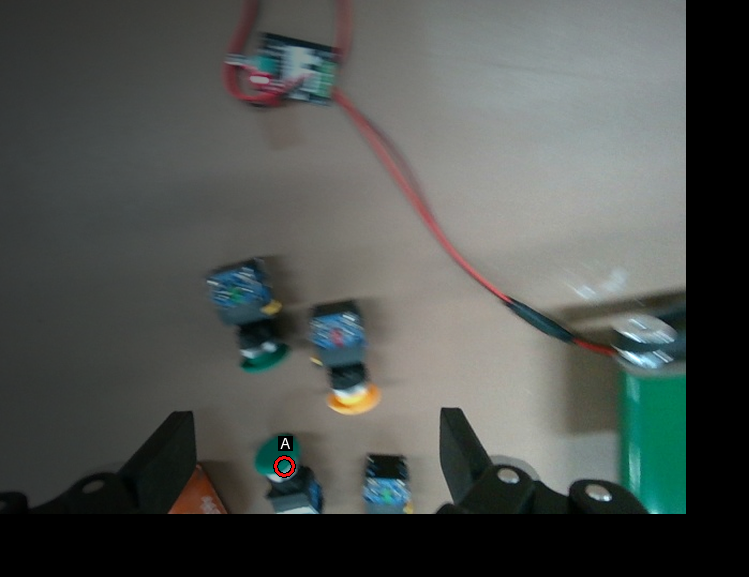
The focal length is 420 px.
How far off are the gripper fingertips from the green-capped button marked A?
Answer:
19.1 cm
